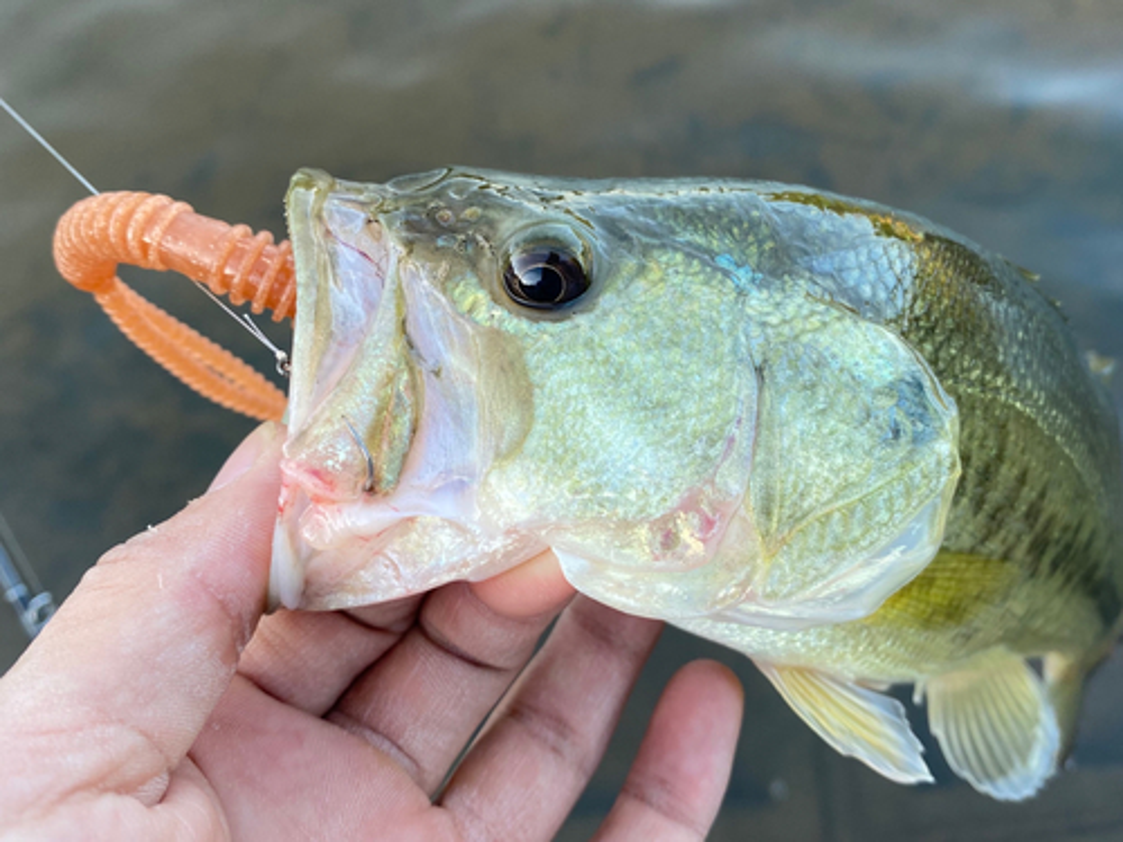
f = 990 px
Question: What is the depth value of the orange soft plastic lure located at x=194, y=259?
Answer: About 14.4 centimetres

